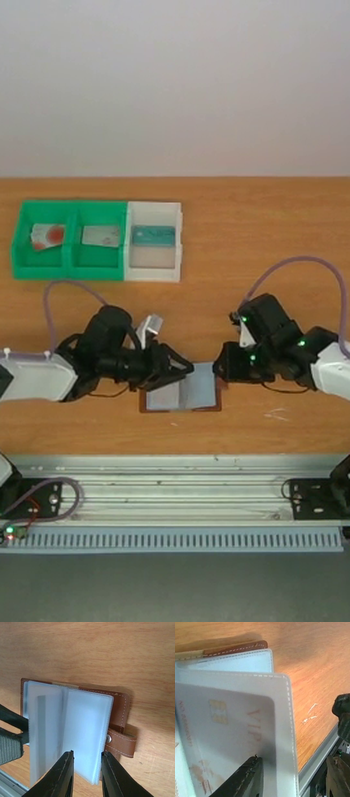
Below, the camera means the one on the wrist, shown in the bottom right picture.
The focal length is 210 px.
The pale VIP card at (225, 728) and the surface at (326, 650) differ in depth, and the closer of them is the pale VIP card at (225, 728).
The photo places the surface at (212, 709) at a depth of 9.6 cm.
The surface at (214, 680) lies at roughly 9.0 cm from the camera.
